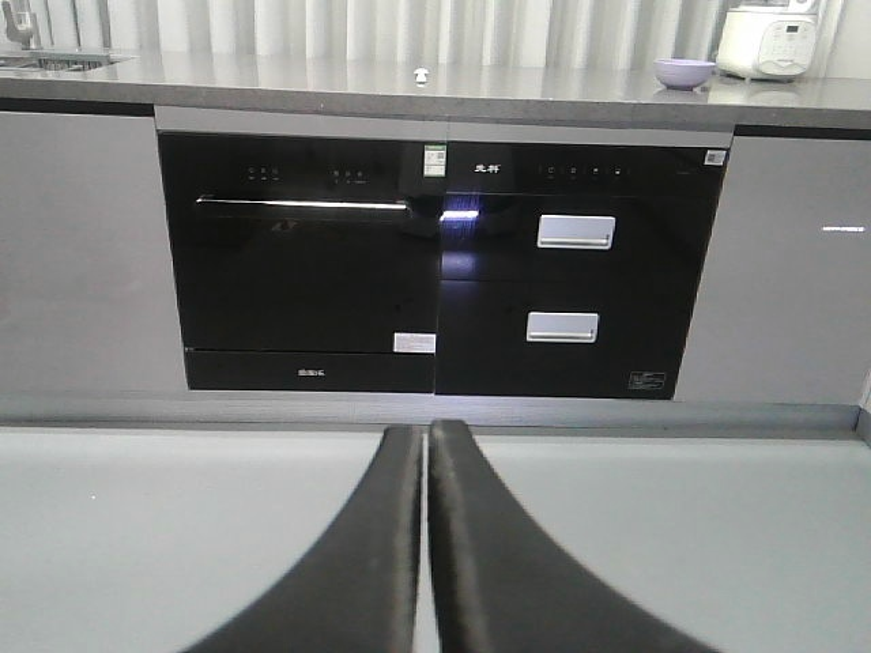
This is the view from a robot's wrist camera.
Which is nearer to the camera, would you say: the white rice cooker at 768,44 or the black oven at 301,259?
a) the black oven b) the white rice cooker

a

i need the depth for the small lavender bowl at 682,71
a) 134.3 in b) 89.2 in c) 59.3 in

c

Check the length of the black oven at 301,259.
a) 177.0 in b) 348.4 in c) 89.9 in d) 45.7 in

d

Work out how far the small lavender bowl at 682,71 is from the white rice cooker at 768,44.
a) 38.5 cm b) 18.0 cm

a

